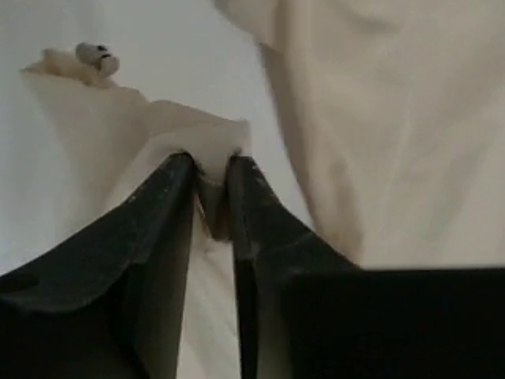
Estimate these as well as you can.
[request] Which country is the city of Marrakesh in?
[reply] Morocco
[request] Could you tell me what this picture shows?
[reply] A dark two-fingered gripper is pinching a piece of cream fabric above a pale surface, with more cream fabric lying to the right.
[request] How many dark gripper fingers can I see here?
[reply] Two
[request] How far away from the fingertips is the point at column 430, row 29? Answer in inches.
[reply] 10.9 inches
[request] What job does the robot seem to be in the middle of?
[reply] It seems to be handling a piece of cloth, perhaps to fold or straighten it.
